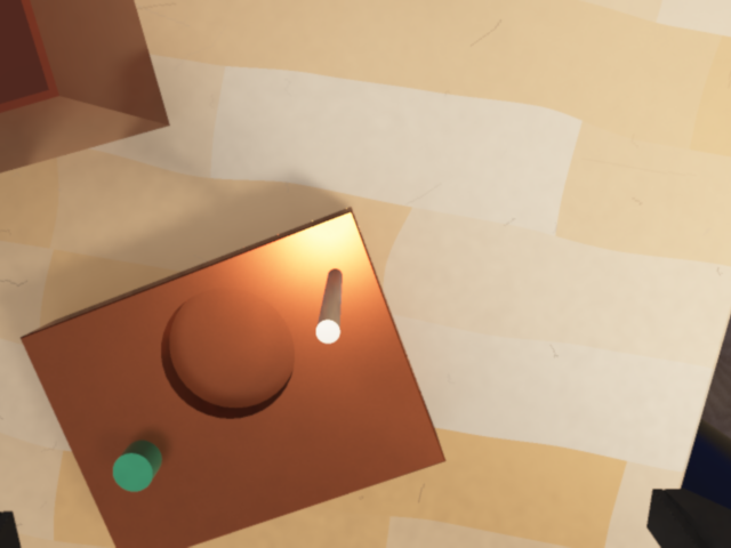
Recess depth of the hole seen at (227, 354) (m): 0.010m
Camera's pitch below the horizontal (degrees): 81 degrees
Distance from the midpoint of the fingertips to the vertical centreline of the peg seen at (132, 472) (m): 0.069m
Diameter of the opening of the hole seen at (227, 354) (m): 0.040m
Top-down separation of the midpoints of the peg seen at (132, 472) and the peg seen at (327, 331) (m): 0.082m
